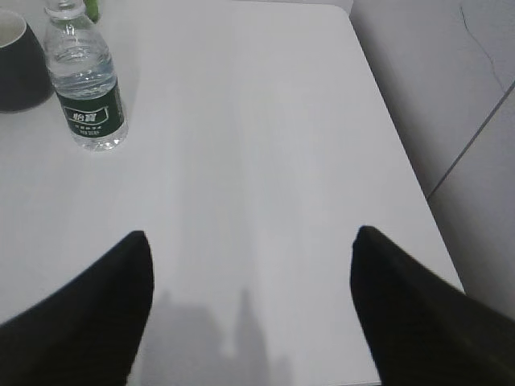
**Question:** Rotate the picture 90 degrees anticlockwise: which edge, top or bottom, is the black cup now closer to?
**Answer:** bottom

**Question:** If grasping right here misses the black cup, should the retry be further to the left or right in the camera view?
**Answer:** left

